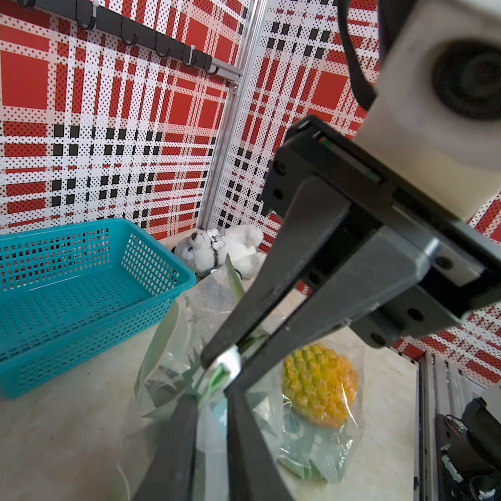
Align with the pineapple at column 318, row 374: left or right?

right

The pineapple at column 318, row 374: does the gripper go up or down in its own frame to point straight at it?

down

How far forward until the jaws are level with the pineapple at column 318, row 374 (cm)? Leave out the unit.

24.2

